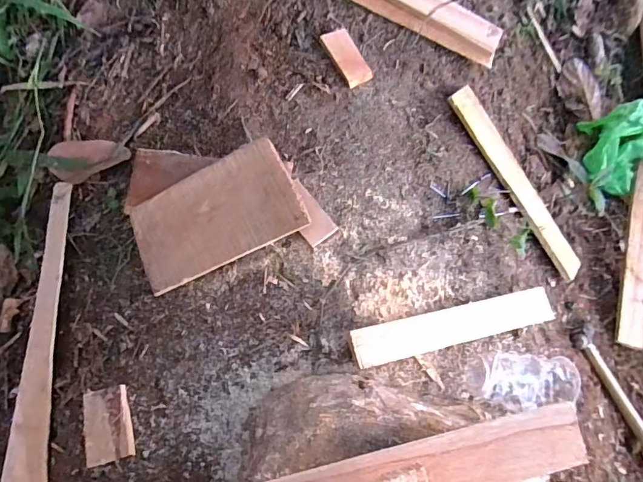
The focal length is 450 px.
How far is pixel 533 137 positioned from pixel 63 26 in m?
0.674

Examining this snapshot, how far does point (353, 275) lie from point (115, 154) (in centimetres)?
32.0

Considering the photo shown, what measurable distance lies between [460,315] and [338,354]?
14.1 centimetres

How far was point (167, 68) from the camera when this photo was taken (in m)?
0.558

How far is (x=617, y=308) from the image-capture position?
624 mm

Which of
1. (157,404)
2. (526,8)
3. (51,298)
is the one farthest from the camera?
(526,8)

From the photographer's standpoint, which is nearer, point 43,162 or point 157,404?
point 157,404

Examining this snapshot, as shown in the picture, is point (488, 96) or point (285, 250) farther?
point (488, 96)

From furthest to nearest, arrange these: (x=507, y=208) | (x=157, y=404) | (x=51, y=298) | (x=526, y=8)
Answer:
(x=526, y=8) → (x=507, y=208) → (x=51, y=298) → (x=157, y=404)

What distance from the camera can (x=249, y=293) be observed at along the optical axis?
1.568 ft

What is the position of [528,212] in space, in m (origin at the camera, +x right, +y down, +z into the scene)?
(0.267, -0.036, 0.577)

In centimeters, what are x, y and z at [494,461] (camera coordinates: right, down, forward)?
(11.1, 14.1, 28.7)

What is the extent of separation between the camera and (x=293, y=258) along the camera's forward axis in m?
0.485

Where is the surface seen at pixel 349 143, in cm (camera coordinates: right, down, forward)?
(3.3, -11.7, 53.3)

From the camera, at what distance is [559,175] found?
67.7 cm

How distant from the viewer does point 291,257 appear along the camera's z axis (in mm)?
486

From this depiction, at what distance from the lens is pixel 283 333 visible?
0.464m

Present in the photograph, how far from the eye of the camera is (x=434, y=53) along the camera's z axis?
584 millimetres

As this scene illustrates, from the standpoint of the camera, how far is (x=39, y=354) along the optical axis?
48.7 cm

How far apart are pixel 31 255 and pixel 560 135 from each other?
0.782 meters

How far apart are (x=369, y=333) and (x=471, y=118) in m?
0.303

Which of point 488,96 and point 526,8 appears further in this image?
point 526,8

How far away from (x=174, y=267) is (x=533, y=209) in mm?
454
